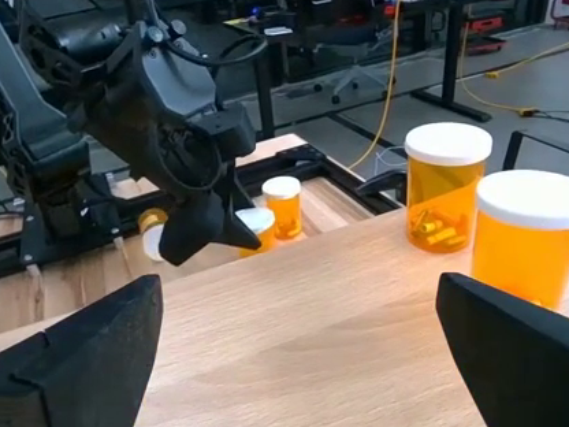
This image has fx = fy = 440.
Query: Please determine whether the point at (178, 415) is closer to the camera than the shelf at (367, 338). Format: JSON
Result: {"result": true}
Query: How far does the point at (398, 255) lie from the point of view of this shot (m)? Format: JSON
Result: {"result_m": 0.271}
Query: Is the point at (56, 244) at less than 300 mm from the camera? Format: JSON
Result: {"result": false}
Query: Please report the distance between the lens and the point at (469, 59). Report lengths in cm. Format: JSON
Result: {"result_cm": 409.2}
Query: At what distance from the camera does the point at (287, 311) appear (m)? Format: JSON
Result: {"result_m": 0.238}
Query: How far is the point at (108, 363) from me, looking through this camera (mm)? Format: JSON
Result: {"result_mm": 76}
